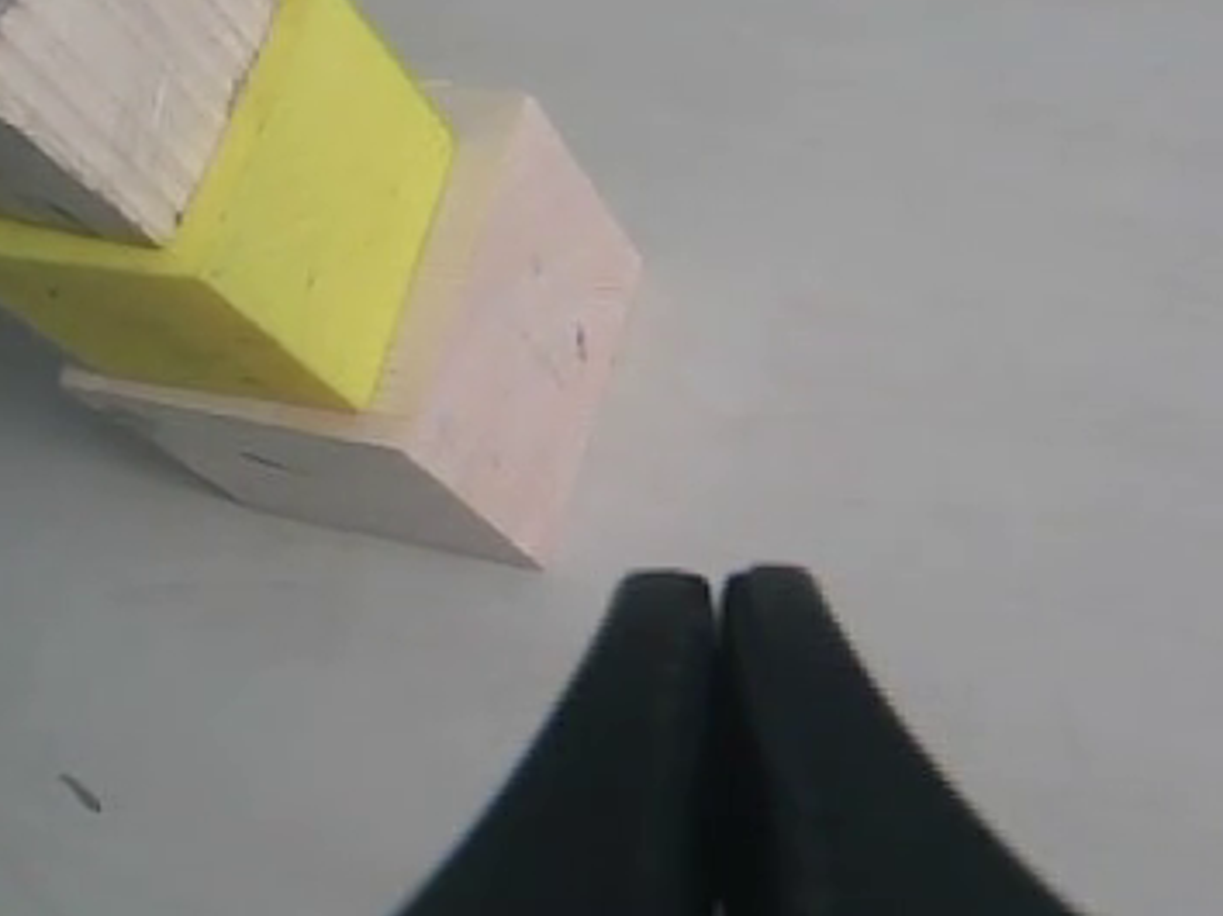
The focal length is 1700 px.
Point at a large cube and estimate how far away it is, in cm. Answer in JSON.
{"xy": [274, 298], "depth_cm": 29.1}
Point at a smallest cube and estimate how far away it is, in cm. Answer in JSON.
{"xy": [468, 447], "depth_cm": 34.2}
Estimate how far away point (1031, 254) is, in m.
0.392
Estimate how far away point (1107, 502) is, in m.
0.360
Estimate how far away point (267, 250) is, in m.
0.287
